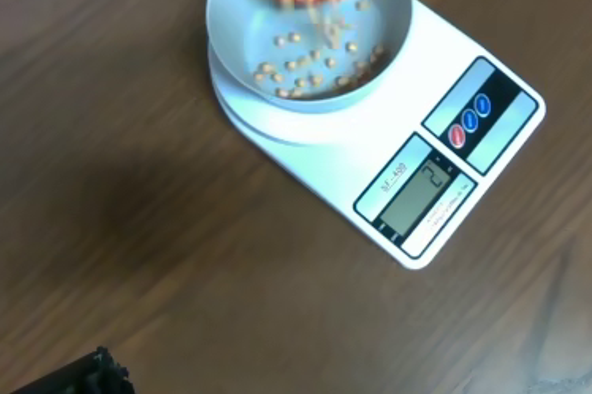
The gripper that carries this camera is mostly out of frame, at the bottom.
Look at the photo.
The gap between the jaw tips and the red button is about 273 mm.
